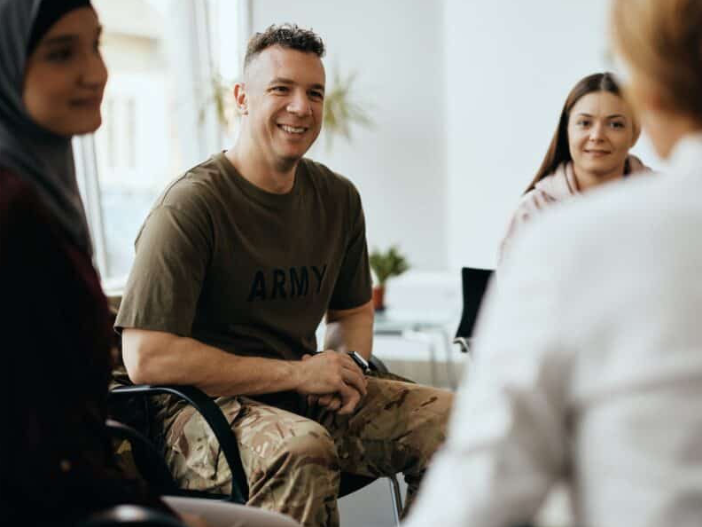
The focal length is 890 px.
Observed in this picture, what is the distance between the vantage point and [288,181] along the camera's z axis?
238 centimetres

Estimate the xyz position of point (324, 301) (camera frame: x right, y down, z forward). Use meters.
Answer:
(-0.07, 0.10, 2.42)

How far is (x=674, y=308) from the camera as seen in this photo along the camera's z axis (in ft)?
2.57

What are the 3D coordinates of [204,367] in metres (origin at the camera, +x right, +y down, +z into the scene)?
(-0.34, 0.24, 2.06)

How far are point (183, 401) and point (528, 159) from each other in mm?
3190

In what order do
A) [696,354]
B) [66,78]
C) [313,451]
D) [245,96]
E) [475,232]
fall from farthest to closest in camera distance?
[475,232]
[245,96]
[313,451]
[66,78]
[696,354]

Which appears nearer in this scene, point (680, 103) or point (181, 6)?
point (680, 103)

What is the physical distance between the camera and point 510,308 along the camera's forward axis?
2.73 feet

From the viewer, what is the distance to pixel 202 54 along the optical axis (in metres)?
5.59

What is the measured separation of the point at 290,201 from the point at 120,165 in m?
3.03

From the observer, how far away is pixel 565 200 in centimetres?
279

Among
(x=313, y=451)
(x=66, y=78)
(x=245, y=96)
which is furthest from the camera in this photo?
(x=245, y=96)

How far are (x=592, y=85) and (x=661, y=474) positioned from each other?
2262 mm

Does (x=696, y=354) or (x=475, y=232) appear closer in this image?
(x=696, y=354)

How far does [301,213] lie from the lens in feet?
7.77

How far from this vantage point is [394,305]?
531 cm

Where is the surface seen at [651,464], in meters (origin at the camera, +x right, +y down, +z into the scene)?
(0.27, 0.18, 0.79)

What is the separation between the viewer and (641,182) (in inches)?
33.8

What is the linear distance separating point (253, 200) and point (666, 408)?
1616 mm

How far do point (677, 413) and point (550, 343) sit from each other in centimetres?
13

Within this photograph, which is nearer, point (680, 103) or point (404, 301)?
point (680, 103)

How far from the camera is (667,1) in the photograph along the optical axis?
2.69 ft

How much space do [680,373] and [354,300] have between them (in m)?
1.82
